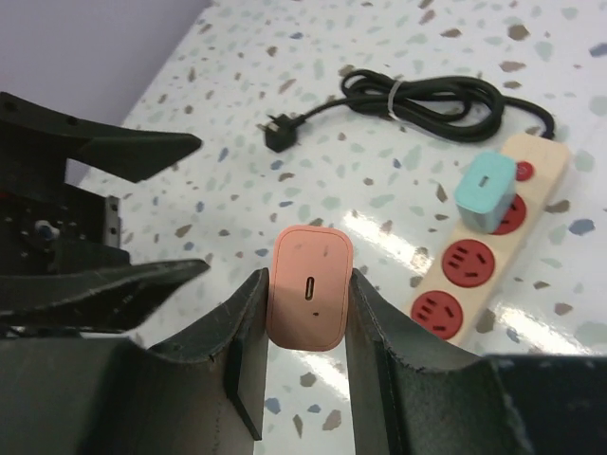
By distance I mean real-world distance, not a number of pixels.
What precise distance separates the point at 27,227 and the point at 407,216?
28.4 cm

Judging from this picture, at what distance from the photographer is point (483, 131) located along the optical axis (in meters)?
0.313

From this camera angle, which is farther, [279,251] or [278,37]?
[278,37]

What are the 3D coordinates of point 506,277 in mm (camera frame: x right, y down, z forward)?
(150, 34, 284)

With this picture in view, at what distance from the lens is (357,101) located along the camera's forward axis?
378 millimetres

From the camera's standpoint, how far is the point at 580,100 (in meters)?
0.301

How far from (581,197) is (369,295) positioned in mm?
257

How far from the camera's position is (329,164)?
39.5 centimetres

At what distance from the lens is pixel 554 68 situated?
12.59 inches

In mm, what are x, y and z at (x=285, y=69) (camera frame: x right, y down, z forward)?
(-32, -209, 476)

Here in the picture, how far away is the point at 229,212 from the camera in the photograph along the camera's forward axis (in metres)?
0.437

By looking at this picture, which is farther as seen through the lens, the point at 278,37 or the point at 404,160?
the point at 278,37

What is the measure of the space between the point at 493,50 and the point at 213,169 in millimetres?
335

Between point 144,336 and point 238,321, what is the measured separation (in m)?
0.398

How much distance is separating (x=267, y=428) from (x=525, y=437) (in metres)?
0.345

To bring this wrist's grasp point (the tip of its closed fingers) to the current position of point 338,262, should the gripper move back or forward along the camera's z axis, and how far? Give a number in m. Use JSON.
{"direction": "back", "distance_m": 0.023}

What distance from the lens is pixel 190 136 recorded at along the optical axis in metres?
0.257

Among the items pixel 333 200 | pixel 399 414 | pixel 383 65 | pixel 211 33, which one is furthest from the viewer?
pixel 211 33

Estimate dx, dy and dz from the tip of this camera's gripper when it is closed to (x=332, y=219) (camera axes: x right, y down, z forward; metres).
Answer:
(0.023, -0.032, 0.222)

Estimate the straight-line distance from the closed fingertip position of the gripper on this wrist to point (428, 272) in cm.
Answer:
16.3

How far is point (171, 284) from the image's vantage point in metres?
0.232

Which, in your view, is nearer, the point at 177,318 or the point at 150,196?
the point at 177,318

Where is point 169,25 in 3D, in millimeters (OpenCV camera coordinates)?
(-243, -357, 634)

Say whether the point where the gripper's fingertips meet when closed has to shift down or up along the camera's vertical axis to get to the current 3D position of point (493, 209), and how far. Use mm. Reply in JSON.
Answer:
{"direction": "up", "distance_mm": 33}

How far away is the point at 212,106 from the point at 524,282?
0.439m

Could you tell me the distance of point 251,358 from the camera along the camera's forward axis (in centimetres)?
10.1

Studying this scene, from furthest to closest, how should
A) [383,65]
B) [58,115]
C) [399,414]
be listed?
1. [383,65]
2. [58,115]
3. [399,414]
